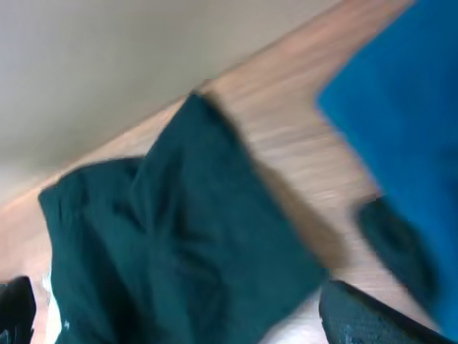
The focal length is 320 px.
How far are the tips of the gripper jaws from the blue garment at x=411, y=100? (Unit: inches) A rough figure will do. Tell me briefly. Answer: About 10 inches straight-line.
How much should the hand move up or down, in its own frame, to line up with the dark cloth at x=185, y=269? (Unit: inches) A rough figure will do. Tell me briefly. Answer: Shift 7 inches down.
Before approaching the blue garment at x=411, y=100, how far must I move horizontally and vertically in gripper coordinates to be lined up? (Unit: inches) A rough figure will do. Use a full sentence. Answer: It's 7 inches right and 1 inch up in the gripper's frame.
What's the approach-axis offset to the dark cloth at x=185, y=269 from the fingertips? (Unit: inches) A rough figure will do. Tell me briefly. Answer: 9 inches forward.
